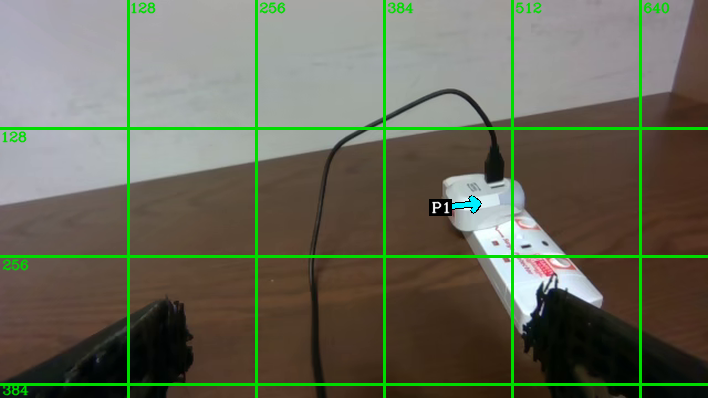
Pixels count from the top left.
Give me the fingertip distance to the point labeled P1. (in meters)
0.263
